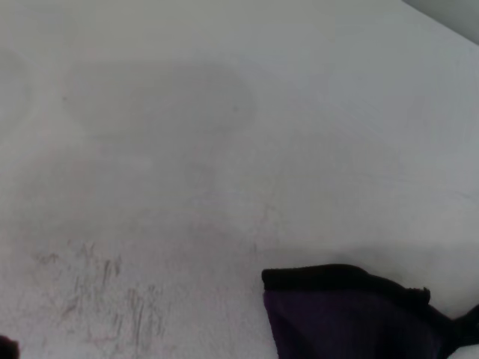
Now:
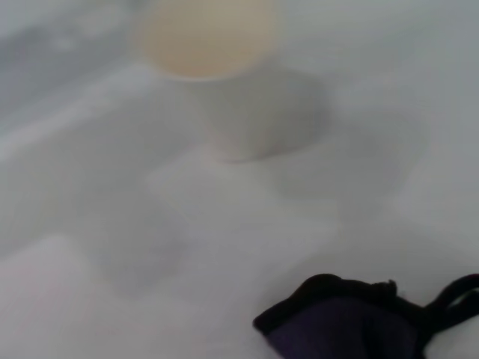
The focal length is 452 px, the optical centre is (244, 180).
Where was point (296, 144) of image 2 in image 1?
out of view
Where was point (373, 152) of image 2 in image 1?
[22, 74]
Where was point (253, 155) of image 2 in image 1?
out of view
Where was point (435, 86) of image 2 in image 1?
out of view
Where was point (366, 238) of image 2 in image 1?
[18, 162]
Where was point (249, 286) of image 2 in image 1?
out of view
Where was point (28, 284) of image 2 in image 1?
out of view
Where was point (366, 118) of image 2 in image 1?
[14, 41]
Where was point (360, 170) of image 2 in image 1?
[9, 95]
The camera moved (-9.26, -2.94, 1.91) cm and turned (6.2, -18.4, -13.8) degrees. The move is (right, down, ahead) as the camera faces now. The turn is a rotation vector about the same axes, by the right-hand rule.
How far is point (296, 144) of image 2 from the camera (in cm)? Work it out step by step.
In image 1: out of view, so can't triangulate
Depth ≈ 25.9 cm
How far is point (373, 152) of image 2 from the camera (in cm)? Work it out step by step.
In image 1: (22, 74)
Lens distortion: small
Without the rotation = (22, 74) rotated by (-6.2, 18.4, 13.8) degrees = (206, 103)
Shift in x = 206 − 373 = -167 px
Pixels from centre = 206 − 244 = -38 px
Depth = (focal length × move right − pixels from centre × move ahead) ÷ shift = (452 × (-9.26) − (-38) × 1.91) ÷ (-167) = (-4185.52 − (-72.58)) ÷ (-167) = -4112.94 ÷ (-167) = 24.6 cm
